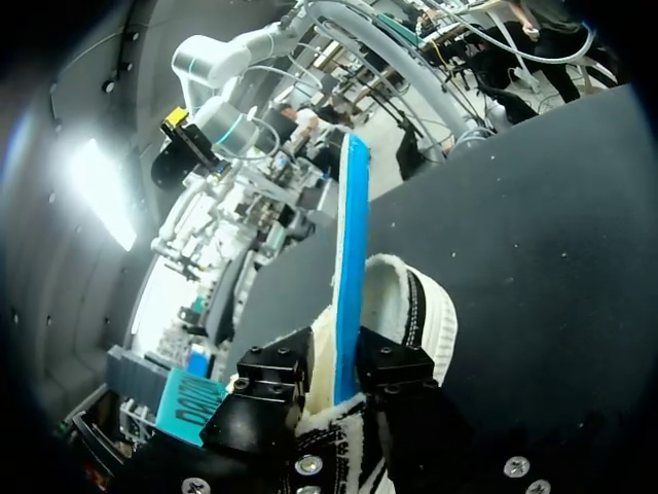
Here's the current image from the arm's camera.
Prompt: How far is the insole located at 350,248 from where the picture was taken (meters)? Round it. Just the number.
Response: 0.09

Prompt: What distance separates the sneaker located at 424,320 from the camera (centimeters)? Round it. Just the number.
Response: 11

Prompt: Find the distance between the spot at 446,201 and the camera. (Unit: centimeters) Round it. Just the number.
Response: 18

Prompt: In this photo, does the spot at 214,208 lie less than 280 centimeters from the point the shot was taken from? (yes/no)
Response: yes

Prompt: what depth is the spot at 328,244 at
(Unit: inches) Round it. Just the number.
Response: 13

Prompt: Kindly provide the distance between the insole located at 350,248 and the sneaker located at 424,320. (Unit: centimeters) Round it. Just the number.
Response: 6

